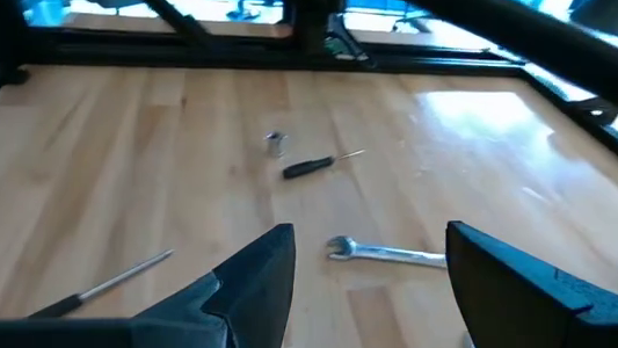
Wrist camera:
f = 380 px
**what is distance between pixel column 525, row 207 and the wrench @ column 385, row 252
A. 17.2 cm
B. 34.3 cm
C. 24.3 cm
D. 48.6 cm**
A. 17.2 cm

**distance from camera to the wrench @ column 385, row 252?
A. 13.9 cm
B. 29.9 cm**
B. 29.9 cm

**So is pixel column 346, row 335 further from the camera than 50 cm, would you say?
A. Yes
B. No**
B. No

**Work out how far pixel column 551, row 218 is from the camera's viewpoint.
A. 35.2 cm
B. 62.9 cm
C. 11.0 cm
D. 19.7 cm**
A. 35.2 cm

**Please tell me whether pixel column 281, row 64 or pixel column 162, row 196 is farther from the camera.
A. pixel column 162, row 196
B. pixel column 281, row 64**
B. pixel column 281, row 64

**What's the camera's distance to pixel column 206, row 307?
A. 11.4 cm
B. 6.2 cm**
B. 6.2 cm

